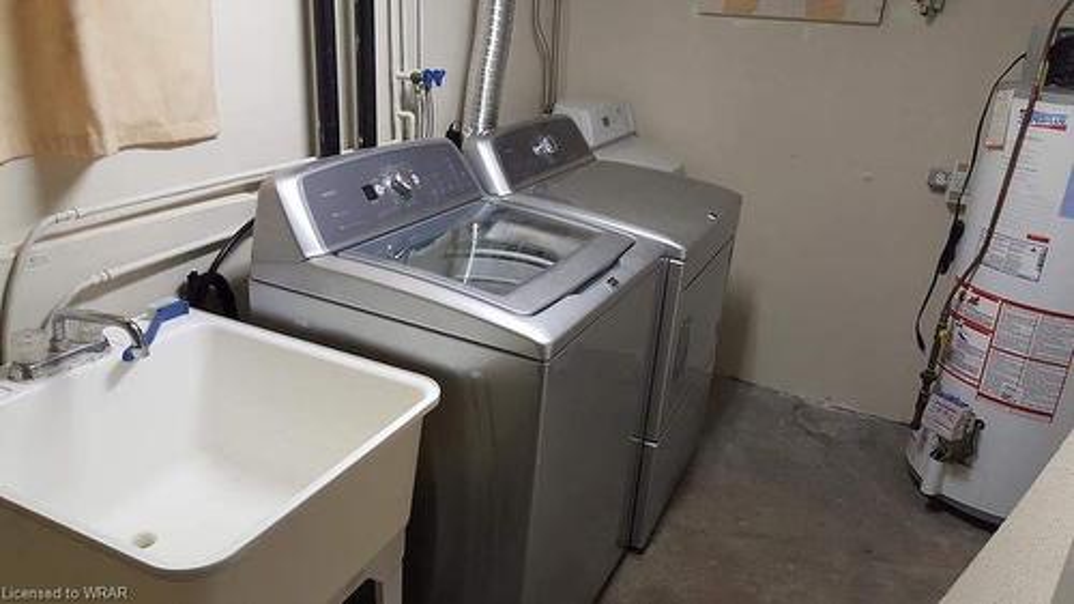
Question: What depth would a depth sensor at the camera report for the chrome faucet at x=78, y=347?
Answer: Roughly 1.61 metres from the viewpoint.

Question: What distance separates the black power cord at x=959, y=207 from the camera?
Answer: Its depth is about 2.83 metres.

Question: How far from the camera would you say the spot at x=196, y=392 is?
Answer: 1.78 metres or so.

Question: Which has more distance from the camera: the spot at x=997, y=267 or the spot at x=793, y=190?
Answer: It's the spot at x=793, y=190.

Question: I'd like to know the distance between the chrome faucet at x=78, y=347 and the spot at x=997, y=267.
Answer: About 2.03 metres.

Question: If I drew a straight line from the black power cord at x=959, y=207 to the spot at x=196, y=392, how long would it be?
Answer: Straight line: 2.07 metres.

